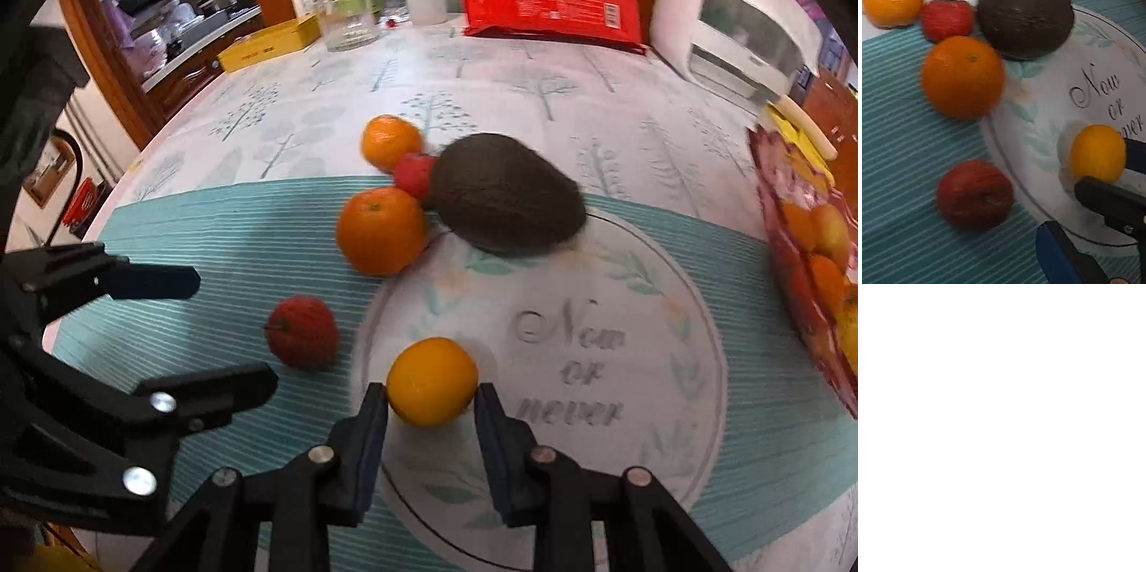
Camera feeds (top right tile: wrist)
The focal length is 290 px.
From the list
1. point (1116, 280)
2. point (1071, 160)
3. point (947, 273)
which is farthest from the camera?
point (1071, 160)

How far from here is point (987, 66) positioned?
0.476 ft

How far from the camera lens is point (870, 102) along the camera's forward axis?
0.153 m

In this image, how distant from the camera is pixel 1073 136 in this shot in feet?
0.620

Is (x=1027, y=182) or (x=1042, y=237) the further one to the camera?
(x=1027, y=182)

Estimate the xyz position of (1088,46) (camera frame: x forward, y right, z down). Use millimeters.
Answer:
(227, 73, -77)

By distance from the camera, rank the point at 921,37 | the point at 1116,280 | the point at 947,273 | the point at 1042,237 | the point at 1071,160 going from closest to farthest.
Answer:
1. the point at 1116,280
2. the point at 1042,237
3. the point at 947,273
4. the point at 1071,160
5. the point at 921,37

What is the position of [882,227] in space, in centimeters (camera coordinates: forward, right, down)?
(13.2, -5.9, 4.3)

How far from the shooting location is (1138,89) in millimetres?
231

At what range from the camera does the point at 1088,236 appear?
0.168 meters

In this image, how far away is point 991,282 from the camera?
14.1cm

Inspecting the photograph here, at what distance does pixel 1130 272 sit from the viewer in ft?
0.557

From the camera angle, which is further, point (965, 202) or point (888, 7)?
point (888, 7)

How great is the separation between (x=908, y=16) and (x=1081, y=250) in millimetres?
174

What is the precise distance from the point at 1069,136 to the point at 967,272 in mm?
105

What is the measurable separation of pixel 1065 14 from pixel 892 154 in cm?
13.2

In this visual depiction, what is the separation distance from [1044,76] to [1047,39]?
0.038m

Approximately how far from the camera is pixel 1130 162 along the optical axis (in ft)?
0.534

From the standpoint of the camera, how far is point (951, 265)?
0.137 meters

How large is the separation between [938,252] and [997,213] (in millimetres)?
38

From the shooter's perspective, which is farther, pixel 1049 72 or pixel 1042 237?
pixel 1049 72

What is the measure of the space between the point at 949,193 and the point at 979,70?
0.201 ft

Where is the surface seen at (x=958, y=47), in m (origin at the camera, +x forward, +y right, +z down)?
(0.143, -0.022, -0.048)
